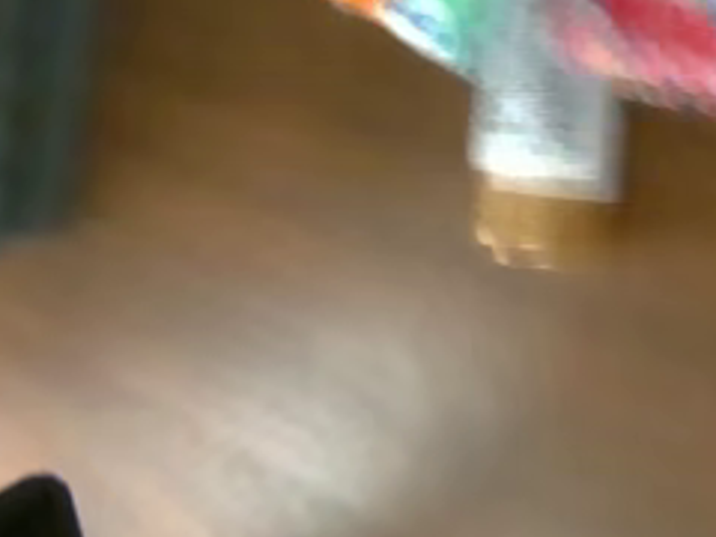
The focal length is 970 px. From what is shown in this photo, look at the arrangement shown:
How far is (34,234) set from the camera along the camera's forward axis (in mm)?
685

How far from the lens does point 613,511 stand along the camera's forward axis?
362 mm

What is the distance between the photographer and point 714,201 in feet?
1.07

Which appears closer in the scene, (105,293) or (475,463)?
(475,463)

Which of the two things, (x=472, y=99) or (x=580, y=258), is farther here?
(x=472, y=99)

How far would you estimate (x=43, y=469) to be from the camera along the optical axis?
69.3 cm

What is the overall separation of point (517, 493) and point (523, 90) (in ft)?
0.55

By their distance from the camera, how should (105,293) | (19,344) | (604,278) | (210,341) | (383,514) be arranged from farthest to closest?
(19,344) → (105,293) → (210,341) → (383,514) → (604,278)

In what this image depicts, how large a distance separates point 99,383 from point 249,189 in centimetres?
17.7

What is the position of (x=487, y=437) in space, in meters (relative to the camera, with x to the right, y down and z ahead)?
(0.055, 0.069, 0.406)

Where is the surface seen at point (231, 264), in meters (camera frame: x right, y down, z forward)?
(-0.063, -0.003, 0.531)

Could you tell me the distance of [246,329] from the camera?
52.3 cm

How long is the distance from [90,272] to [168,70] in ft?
0.45

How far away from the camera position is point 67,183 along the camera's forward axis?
65.3 cm

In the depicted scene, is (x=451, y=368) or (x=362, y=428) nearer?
(x=451, y=368)

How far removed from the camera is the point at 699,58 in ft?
0.90

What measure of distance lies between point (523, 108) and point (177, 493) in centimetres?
33.2

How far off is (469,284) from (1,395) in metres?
0.42

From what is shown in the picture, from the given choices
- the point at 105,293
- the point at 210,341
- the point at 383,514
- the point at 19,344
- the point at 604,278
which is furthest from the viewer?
the point at 19,344

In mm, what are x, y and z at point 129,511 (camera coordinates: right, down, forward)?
(-124, 136, 600)

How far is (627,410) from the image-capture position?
35.6cm

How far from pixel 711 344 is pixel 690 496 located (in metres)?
0.06

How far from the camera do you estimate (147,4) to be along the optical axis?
1.944 ft
